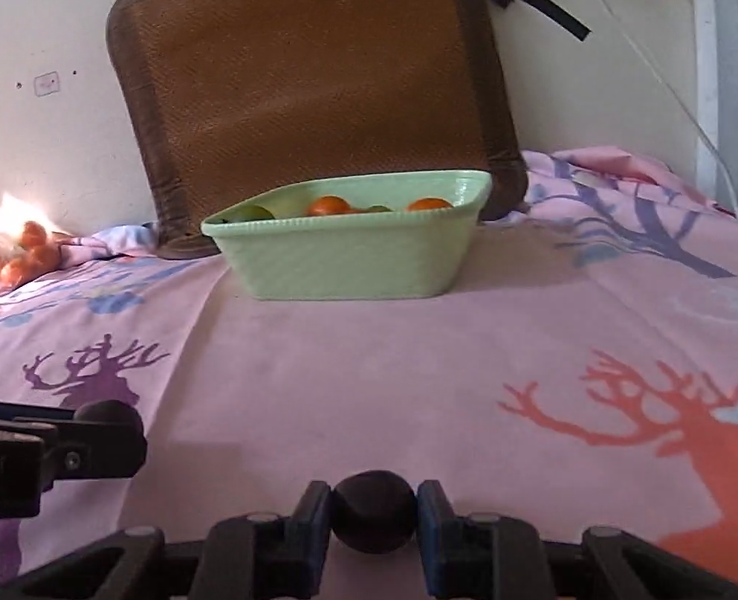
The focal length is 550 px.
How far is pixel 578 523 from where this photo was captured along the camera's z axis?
0.15 meters

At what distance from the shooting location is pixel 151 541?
7.9 cm

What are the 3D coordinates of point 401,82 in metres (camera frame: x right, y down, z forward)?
(0.032, -0.219, 0.525)

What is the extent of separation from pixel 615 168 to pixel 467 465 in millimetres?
474

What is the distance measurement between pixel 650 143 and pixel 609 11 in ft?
0.70

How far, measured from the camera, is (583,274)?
32.3cm

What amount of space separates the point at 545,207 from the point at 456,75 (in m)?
0.16

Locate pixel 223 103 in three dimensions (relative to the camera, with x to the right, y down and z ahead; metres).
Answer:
(-0.148, -0.204, 0.532)

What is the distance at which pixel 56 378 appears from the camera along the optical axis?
0.904 ft

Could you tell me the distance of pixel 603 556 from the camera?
0.246 ft

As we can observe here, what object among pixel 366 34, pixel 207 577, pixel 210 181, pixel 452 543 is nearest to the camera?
pixel 207 577

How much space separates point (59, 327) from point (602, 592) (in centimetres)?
38.1

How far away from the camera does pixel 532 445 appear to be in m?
0.18

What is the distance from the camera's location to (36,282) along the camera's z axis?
1.635 ft

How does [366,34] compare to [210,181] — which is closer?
[366,34]

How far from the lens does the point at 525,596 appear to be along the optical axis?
0.215 feet

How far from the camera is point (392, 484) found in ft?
0.44

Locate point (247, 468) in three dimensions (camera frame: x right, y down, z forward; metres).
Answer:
(-0.044, 0.060, 0.189)

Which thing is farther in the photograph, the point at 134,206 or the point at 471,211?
the point at 134,206

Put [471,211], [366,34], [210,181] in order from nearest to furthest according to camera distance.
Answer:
1. [471,211]
2. [366,34]
3. [210,181]

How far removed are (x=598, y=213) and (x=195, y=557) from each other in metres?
0.46

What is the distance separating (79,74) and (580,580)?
640 millimetres
